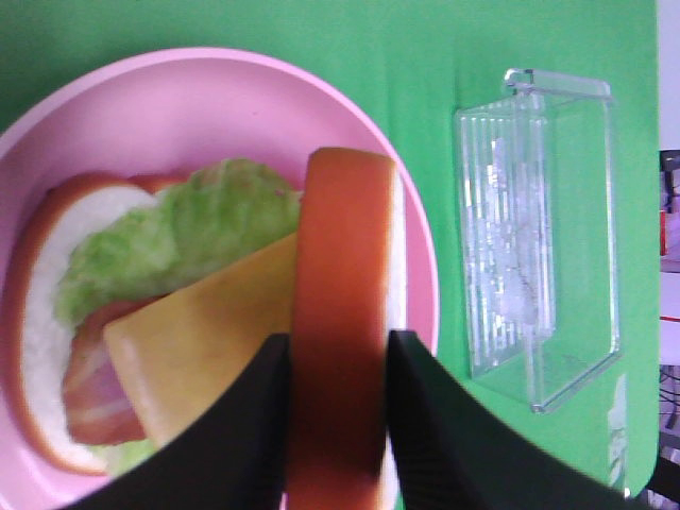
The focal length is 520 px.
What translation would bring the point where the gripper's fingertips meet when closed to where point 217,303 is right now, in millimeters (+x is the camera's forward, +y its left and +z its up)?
(50, 39, 8)

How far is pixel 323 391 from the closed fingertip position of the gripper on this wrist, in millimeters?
16

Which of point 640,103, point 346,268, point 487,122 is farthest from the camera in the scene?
point 640,103

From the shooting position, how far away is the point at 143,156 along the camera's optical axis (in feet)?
0.57

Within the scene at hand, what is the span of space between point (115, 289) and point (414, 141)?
0.615ft

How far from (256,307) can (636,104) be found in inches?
20.15

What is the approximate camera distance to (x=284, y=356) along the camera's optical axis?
0.342 ft

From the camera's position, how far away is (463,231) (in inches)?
12.85

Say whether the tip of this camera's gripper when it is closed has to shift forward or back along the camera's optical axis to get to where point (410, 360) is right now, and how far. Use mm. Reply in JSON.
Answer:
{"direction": "back", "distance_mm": 20}

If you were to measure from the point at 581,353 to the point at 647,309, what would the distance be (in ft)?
0.85

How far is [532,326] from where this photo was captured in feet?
0.97

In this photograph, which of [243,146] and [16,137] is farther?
[243,146]

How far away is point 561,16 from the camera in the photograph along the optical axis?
1.354 feet

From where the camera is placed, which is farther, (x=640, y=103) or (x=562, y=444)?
(x=640, y=103)

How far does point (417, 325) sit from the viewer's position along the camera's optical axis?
26.3cm

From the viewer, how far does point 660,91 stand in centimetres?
60.2

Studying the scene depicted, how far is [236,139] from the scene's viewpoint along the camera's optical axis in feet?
0.66

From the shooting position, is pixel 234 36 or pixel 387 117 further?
pixel 387 117

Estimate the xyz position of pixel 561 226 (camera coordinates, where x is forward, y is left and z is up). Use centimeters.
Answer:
(41.9, -17.7, 0.4)

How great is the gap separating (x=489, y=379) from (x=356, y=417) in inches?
10.36

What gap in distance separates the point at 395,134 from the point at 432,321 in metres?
0.10

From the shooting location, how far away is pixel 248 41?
21.6cm

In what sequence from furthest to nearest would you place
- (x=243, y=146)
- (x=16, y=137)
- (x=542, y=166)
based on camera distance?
(x=542, y=166) > (x=243, y=146) > (x=16, y=137)

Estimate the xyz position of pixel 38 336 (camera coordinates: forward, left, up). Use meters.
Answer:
(0.144, 0.082, -0.029)

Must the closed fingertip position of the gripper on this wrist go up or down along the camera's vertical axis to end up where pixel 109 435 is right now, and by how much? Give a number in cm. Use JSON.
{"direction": "down", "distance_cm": 2.8}

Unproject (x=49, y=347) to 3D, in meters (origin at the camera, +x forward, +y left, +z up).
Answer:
(0.146, 0.080, -0.032)

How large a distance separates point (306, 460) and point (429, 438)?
0.03 m
